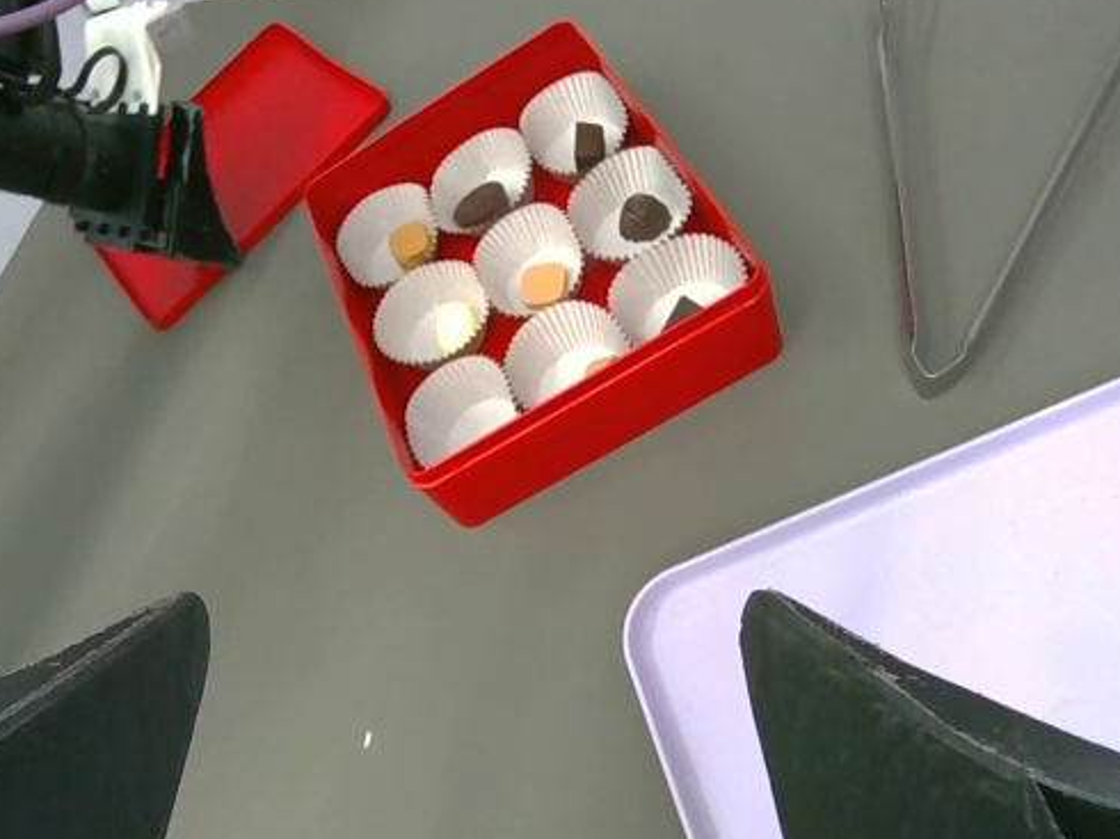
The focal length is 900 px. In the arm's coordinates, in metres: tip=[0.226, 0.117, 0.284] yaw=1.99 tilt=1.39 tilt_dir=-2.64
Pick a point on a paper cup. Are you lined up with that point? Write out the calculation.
Paper cup: pixel (629, 204)
Going straight down, the gripper lands at: (738, 828)
Error right in the picture ~ -0.015 m
Error up in the picture ~ 0.338 m
Picture right, in the arm's axes = (cos(yaw), sin(yaw)) = (cos(1.99), sin(1.99)) = (-0.407, 0.913)
Picture up, in the arm's axes = (-sin(yaw), cos(yaw)) = (-0.913, -0.407)
Move = error right * picture right + error up * picture up = -0.015 * (-0.407, 0.913) + 0.338 * (-0.913, -0.407) = (-0.302, -0.151) m
Target = tip + move = (0.226, 0.117) + (-0.302, -0.151) = (-0.076, -0.034) m
Length of the move = sqrt((-0.302)**2 + (-0.151)**2) = 0.338 m
Lined up (within 0.02 m)? 0.338 >= 0.02, so no
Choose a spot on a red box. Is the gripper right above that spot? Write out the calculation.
Red box: pixel (728, 341)
Going straight down, the gripper lands at: (738, 828)
Error right in the picture ~ 0.029 m
Error up in the picture ~ 0.213 m
Picture right, in the arm's axes = (cos(yaw), sin(yaw)) = (cos(1.99), sin(1.99)) = (-0.407, 0.913)
Picture up, in the arm's axes = (-sin(yaw), cos(yaw)) = (-0.913, -0.407)
Move = error right * picture right + error up * picture up = 0.029 * (-0.407, 0.913) + 0.213 * (-0.913, -0.407) = (-0.206, -0.060) m
Target = tip + move = (0.226, 0.117) + (-0.206, -0.060) = (0.020, 0.057) m
Length of the move = sqrt((-0.206)**2 + (-0.060)**2) = 0.215 m
Lined up (within 0.02 m)? 0.215 >= 0.02, so no
